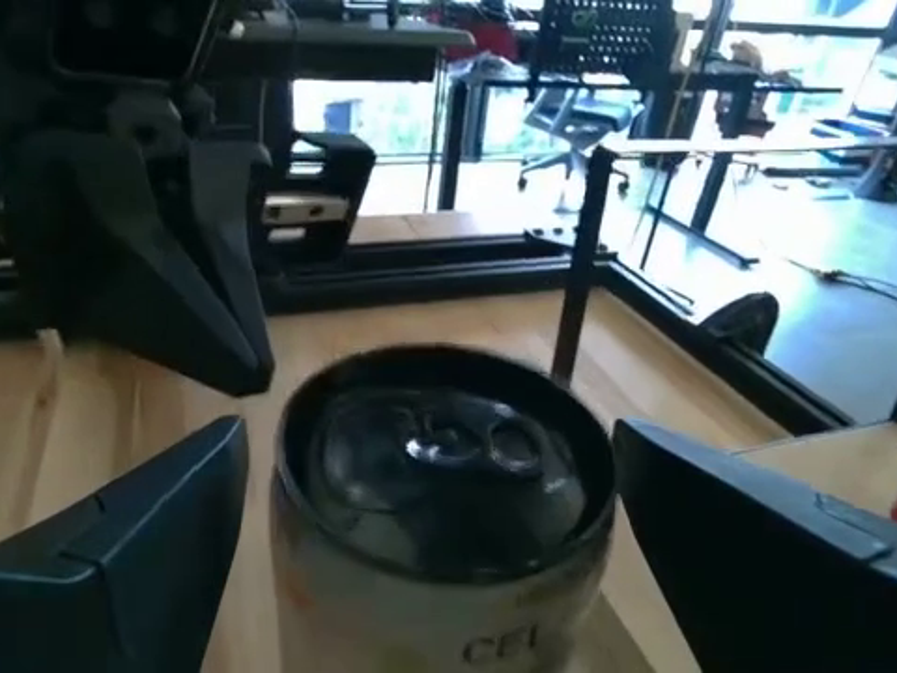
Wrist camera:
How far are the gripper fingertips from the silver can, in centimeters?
1.1 centimeters
